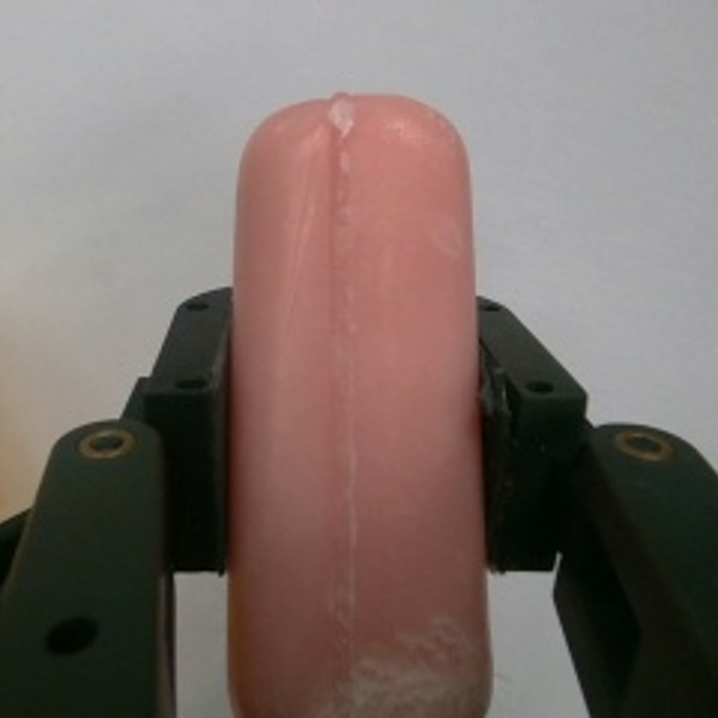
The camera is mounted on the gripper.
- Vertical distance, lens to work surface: 19.7 cm
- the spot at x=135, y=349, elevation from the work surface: 0.0 cm
